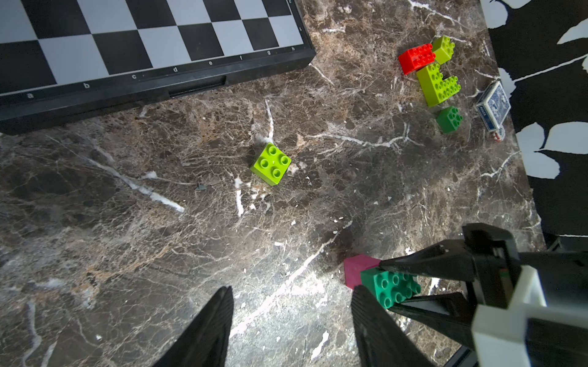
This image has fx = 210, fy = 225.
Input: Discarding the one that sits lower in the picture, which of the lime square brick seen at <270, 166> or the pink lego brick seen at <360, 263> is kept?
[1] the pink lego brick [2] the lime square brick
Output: 2
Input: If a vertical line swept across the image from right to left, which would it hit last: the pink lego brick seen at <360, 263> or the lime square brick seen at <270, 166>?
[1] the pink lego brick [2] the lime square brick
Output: 2
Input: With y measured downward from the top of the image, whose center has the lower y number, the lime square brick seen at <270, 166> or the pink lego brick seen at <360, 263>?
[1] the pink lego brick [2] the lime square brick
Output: 2
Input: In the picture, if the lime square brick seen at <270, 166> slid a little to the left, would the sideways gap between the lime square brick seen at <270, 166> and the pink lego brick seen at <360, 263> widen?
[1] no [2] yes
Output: 2
